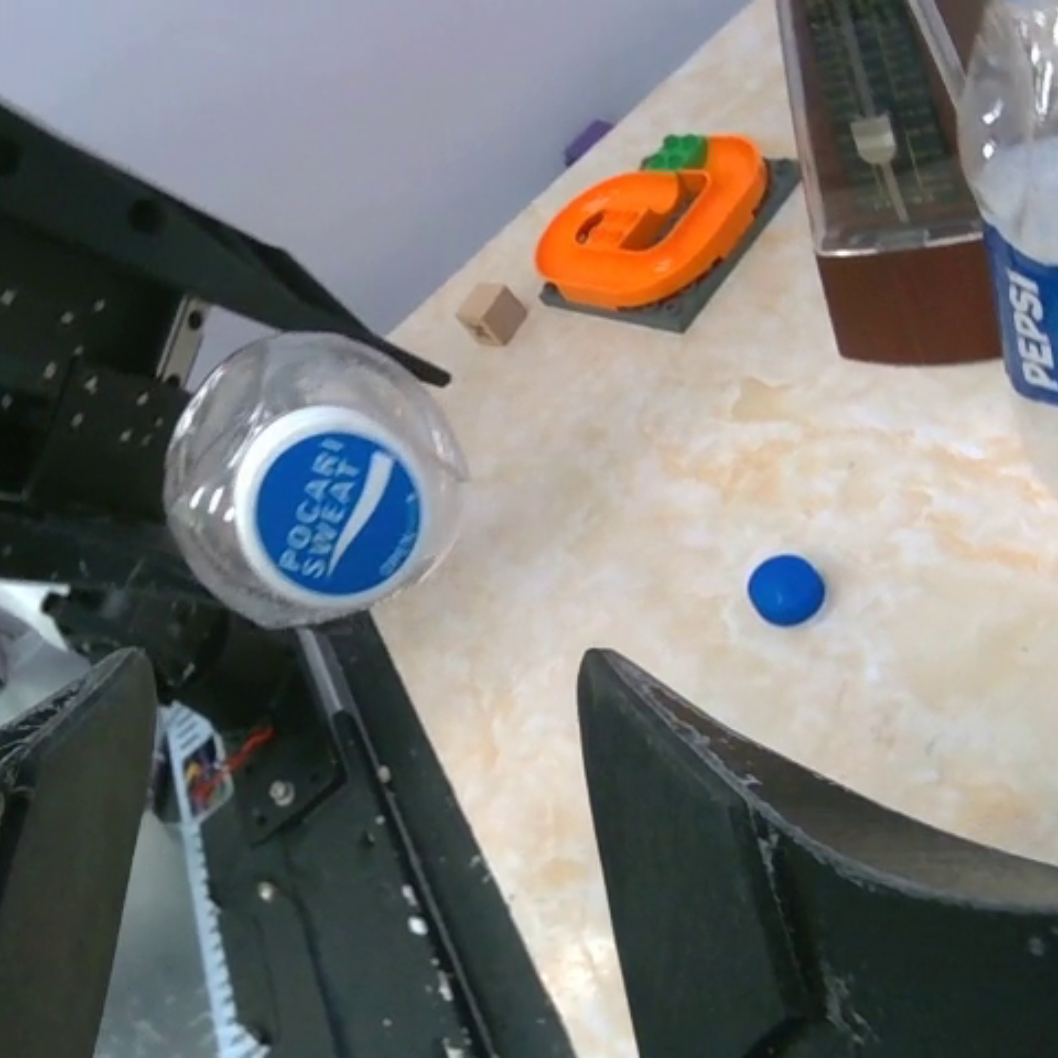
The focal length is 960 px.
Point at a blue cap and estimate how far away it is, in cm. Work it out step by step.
Location: (785, 583)
Edge pixels: (756, 610), (815, 570)
Span in pixels = sqrt((815 - 756)^2 + (610 - 570)^2) = 71 px
Real span ≈ 2.9 cm
Depth = focal length * real span / span in pixels = 960 * 2.9 / 71 = 39.2 cm
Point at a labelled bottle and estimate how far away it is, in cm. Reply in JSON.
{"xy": [318, 474], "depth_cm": 14.0}
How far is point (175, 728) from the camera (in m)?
0.641
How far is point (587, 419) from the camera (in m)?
0.565
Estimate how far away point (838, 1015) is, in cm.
6.6
